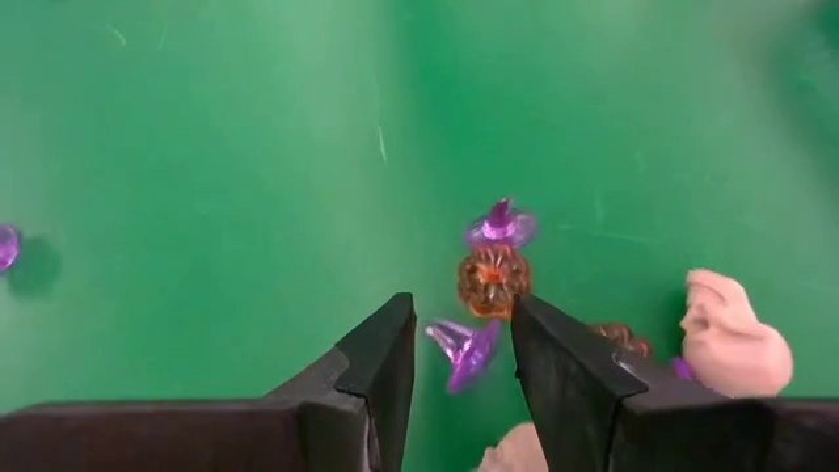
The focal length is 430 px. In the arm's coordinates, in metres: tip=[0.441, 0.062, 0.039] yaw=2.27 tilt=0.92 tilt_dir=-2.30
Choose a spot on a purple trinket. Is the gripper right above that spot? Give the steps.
Purple trinket: pixel (467, 345)
Where the gripper would land: (472, 344)
Error right in the picture ≈ -0.001 m
Error up in the picture ≈ 0.000 m
Picture right, in the arm's axes = (cos(yaw), sin(yaw)) = (cos(2.27), sin(2.27)) = (-0.644, 0.765)
Picture up, in the arm's axes = (-sin(yaw), cos(yaw)) = (-0.765, -0.644)
Move = error right * picture right + error up * picture up = -0.001 * (-0.644, 0.765) + 0.000 * (-0.765, -0.644) = (0.001, -0.001) m
Target = tip + move = (0.441, 0.062) + (0.001, -0.001) = (0.442, 0.061) m
Length of the move = sqrt(0.001^2 + (-0.001)^2) = 0.001 m
Lined up (within 0.02 m)? 0.001 < 0.02, so yes
